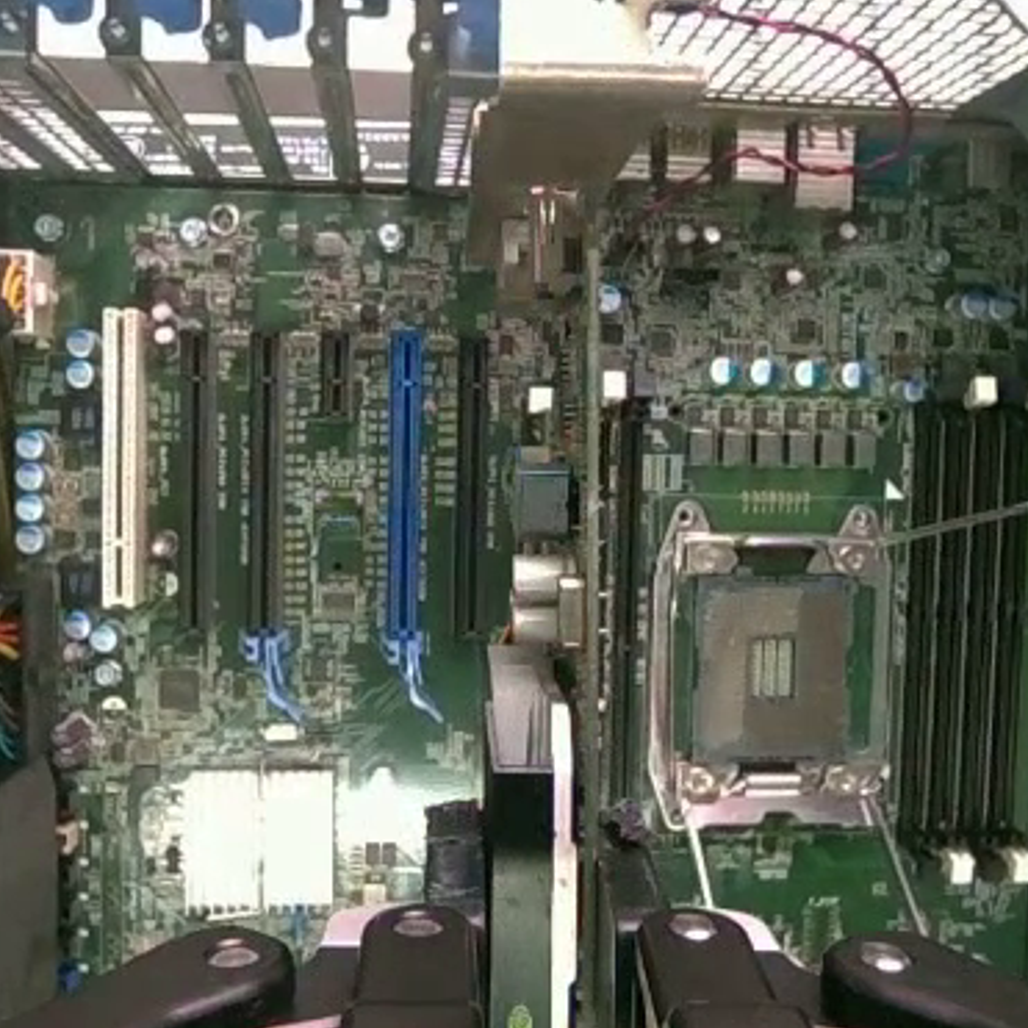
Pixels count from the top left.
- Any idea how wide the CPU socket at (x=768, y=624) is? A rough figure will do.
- 3 inches
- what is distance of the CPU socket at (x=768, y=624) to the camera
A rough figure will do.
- 13 inches
